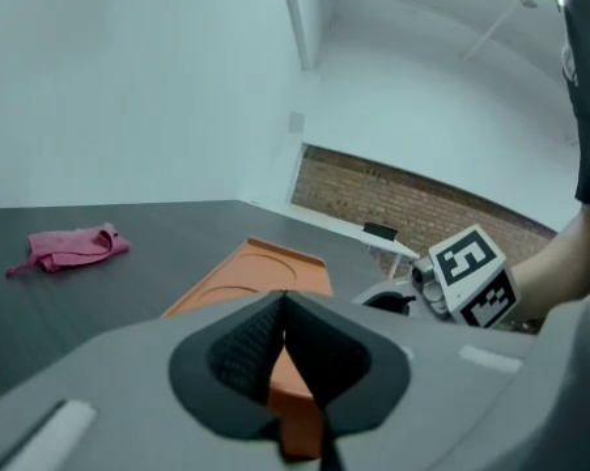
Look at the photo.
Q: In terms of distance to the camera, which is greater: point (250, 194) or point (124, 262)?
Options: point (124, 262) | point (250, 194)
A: point (250, 194)
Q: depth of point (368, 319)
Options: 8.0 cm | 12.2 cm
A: 8.0 cm
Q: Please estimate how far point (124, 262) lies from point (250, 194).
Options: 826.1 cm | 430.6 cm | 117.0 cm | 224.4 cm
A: 117.0 cm
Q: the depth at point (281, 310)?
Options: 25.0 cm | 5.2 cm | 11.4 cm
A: 11.4 cm
